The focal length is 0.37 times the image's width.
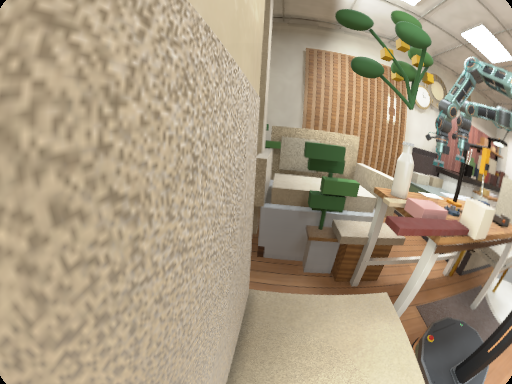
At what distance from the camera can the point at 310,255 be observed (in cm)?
135.9

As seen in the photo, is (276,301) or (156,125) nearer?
(156,125)

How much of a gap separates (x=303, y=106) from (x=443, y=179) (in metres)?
2.815

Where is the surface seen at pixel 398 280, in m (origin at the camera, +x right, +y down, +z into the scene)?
(1.246, 0.774, 1.206)

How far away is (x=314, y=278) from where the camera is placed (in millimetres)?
1342

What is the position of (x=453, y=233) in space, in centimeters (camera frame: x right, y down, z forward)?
(77.5, 16.3, 44.2)

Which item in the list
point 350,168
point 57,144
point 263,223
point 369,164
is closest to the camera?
point 57,144

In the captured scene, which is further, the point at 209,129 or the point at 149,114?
the point at 209,129

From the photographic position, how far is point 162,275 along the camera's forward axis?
0.089 m

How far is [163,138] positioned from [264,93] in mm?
1604

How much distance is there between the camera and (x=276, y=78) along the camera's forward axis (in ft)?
8.218

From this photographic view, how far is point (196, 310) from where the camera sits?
13.7 cm

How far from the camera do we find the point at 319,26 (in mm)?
2104

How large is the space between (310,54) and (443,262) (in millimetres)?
3266

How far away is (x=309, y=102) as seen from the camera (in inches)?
97.09

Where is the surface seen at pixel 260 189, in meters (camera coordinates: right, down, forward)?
(0.033, -0.019, 1.411)

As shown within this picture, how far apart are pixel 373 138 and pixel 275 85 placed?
171.9cm

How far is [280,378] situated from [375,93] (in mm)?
3316

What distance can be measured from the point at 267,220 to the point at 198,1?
56.64 inches

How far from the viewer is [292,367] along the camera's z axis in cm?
32.8

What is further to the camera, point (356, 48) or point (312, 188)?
point (356, 48)

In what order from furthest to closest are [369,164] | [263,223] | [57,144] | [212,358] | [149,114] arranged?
[369,164] > [263,223] > [212,358] > [149,114] > [57,144]

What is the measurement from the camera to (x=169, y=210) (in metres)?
0.096
